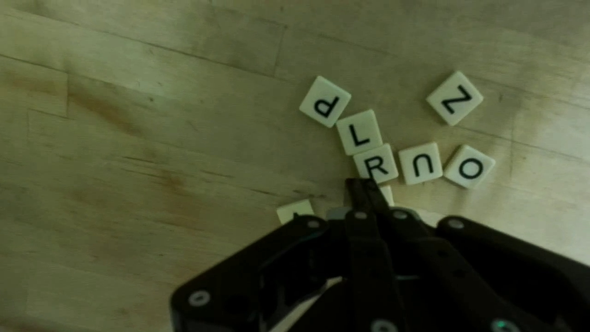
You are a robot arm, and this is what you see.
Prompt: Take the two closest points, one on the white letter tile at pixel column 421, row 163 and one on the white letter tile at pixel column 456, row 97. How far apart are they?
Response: Roughly 1cm.

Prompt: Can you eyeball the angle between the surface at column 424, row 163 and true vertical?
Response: Roughly 89 deg.

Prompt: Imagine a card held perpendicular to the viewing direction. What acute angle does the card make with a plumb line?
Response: Roughly 70 deg.

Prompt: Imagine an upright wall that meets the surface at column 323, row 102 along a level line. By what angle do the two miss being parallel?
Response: Roughly 90 deg.

